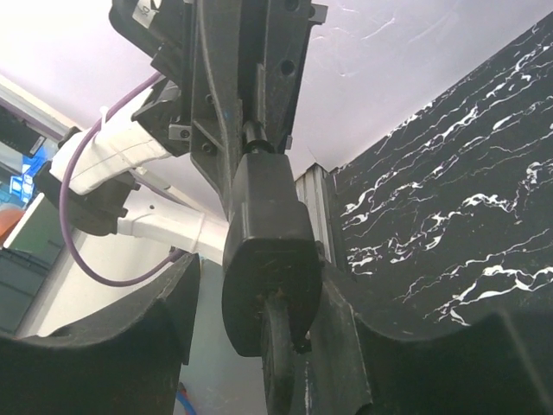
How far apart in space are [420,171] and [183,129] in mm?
459

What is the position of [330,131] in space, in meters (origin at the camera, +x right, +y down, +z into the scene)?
(0.111, -0.157, 0.787)

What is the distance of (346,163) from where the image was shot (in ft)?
2.655

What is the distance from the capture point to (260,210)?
4.55 inches

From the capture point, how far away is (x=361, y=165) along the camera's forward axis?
726 millimetres

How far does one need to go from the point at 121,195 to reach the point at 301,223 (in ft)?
1.460

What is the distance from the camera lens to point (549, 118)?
482 mm

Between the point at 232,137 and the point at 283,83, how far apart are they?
0.042m

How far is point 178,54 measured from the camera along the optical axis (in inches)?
11.01

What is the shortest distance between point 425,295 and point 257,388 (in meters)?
0.310

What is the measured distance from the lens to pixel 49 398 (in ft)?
0.141

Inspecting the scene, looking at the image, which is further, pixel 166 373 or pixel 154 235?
pixel 154 235

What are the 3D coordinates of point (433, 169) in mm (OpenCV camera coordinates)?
(237, -57, 581)

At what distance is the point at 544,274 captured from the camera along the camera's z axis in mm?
389

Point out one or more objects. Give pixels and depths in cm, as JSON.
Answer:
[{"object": "key", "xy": [280, 367], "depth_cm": 9.6}]

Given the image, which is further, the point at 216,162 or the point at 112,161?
the point at 112,161

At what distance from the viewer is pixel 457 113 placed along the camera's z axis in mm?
607
